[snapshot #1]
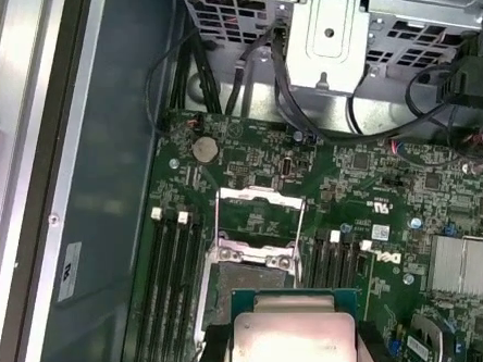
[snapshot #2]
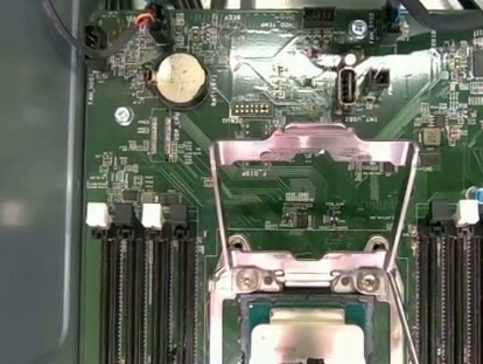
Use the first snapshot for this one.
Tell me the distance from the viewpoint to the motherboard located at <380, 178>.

~335 millimetres

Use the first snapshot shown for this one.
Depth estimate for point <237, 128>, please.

~345 millimetres

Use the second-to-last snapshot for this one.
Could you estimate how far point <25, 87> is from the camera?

~381 millimetres

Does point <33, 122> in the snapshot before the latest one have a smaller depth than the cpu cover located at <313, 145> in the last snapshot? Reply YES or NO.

NO

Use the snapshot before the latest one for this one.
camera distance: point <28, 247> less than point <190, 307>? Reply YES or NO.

YES

